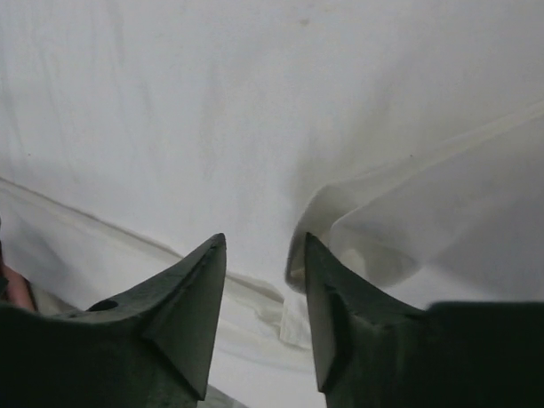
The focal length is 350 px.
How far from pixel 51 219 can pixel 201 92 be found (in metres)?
0.256

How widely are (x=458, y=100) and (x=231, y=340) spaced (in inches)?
8.06

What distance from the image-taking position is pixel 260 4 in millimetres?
145

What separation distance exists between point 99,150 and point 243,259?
0.138m

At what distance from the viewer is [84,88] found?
236 millimetres

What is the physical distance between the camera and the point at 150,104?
0.672 feet

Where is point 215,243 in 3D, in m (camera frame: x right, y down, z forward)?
(-0.021, 0.015, 0.132)

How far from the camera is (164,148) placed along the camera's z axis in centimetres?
21.2

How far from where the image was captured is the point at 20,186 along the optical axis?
362 mm

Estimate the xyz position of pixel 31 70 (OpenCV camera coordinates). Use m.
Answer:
(-0.186, -0.103, 0.267)

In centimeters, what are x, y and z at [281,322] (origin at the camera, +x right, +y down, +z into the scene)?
(0.6, 7.0, 20.8)

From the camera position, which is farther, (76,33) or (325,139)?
(76,33)

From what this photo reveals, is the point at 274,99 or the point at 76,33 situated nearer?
the point at 274,99

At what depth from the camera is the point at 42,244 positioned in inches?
15.10

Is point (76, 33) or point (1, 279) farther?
point (1, 279)

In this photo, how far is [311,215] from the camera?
6.16 inches

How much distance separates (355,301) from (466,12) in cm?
9.7

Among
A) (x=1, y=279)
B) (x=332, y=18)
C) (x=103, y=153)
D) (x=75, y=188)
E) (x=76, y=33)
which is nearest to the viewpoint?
(x=332, y=18)

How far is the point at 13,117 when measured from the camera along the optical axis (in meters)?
0.313

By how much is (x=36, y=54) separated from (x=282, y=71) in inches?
8.41

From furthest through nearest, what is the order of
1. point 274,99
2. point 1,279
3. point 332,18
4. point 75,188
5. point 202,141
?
point 1,279, point 75,188, point 202,141, point 274,99, point 332,18

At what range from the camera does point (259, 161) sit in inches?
6.88

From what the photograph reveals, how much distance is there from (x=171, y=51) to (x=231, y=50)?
41mm
